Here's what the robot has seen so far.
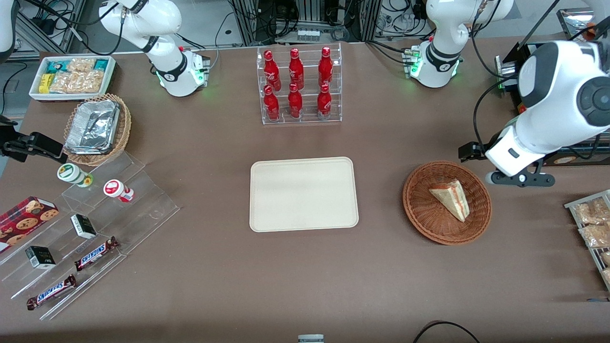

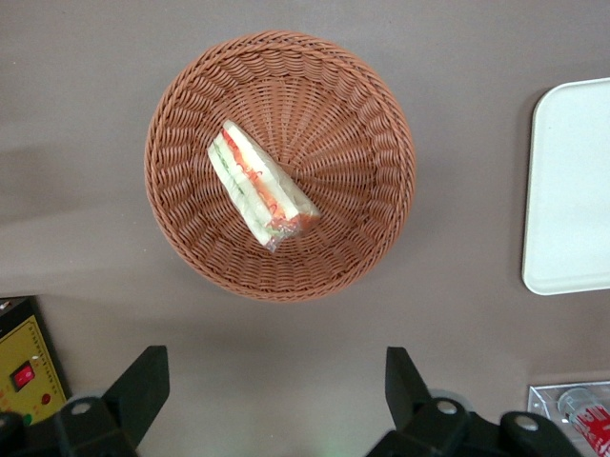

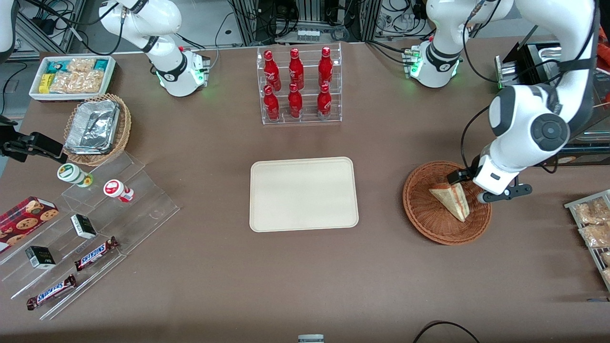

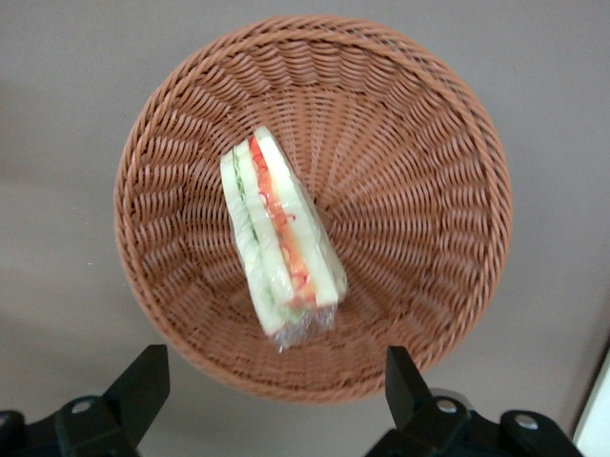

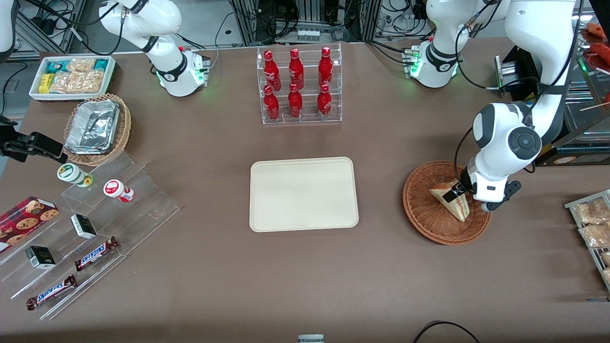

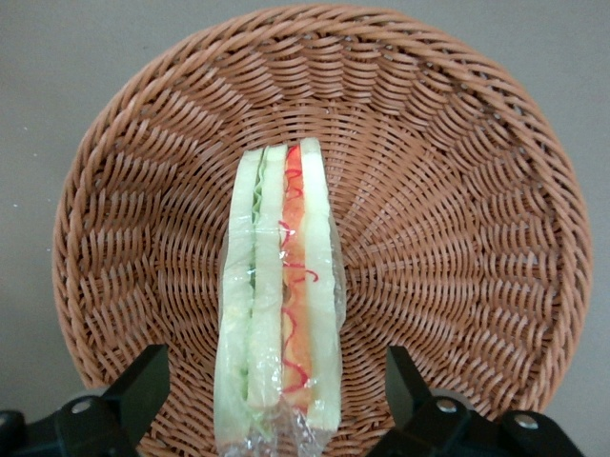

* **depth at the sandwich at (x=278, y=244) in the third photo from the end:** 225 mm.
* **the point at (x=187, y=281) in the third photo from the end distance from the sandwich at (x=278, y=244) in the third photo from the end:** 132 mm.
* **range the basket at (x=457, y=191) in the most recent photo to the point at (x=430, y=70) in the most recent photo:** 81 mm.
